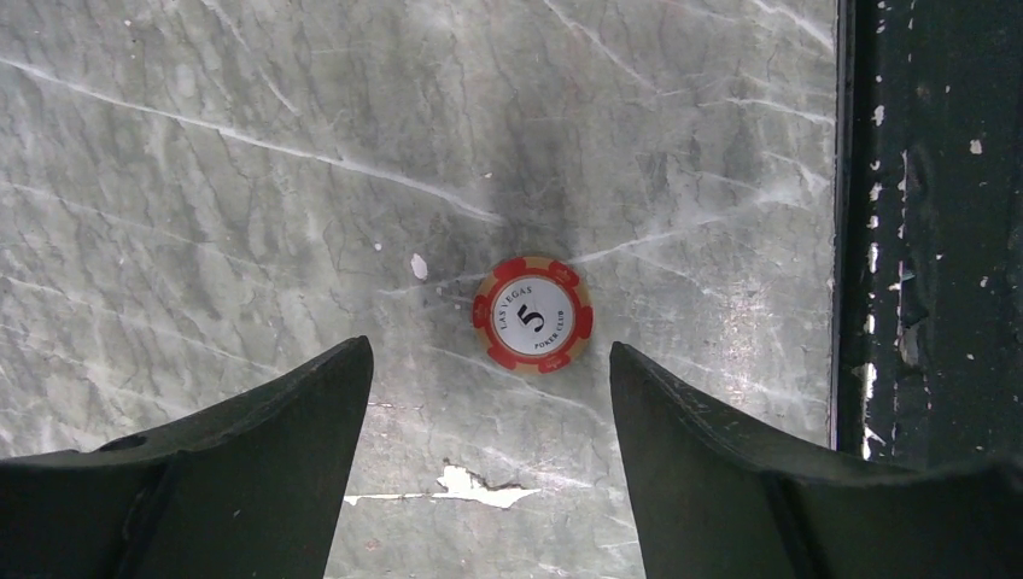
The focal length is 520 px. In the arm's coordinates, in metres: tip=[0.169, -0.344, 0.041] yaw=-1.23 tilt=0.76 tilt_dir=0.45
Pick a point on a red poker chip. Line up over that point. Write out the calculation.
Red poker chip: pixel (531, 306)
Where the gripper would land: (499, 334)
Error right in the picture: about 0.010 m
Error up in the picture: about 0.010 m
Picture right, in the arm's axes = (cos(yaw), sin(yaw)) = (cos(-1.23), sin(-1.23)) = (0.334, -0.942)
Picture up, in the arm's axes = (-sin(yaw), cos(yaw)) = (0.942, 0.334)
Move = error right * picture right + error up * picture up = 0.010 * (0.334, -0.942) + 0.010 * (0.942, 0.334) = (0.013, -0.006) m
Target = tip + move = (0.169, -0.344) + (0.013, -0.006) = (0.182, -0.350) m
Length of the move = sqrt(0.013^2 + (-0.006)^2) = 0.014 m
Lined up to begin with (within 0.02 m)? 0.014 < 0.02, so yes
